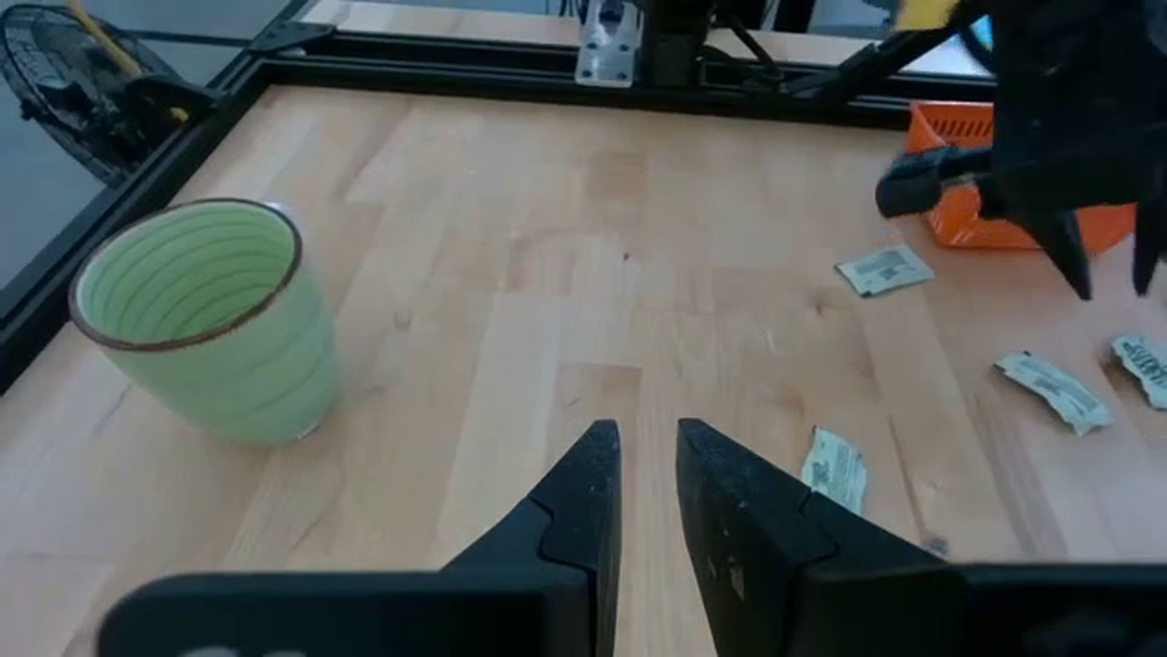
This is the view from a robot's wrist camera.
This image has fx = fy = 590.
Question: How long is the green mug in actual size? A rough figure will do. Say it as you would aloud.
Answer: eleven centimetres

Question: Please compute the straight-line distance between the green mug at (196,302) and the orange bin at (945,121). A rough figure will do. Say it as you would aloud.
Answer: fifty-one centimetres

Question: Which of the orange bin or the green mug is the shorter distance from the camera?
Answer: the green mug

